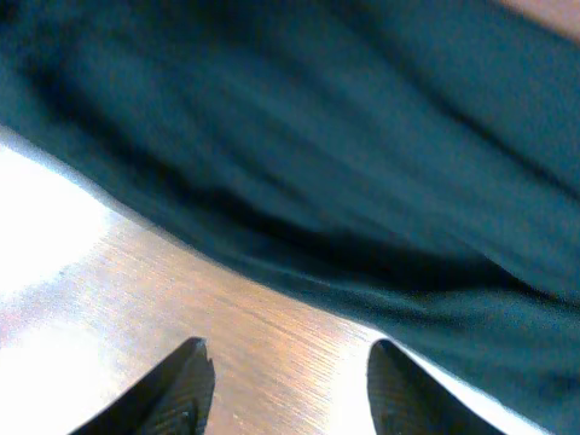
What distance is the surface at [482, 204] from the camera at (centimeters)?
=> The depth is 18.8 centimeters.
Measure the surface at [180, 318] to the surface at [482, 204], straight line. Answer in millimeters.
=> Just about 184 millimeters.
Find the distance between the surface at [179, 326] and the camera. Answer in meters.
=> I'd estimate 0.246 meters.
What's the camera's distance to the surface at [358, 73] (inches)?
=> That's 7.4 inches.
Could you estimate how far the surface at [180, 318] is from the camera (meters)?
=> Depth: 0.245 meters.
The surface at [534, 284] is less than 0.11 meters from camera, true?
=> no
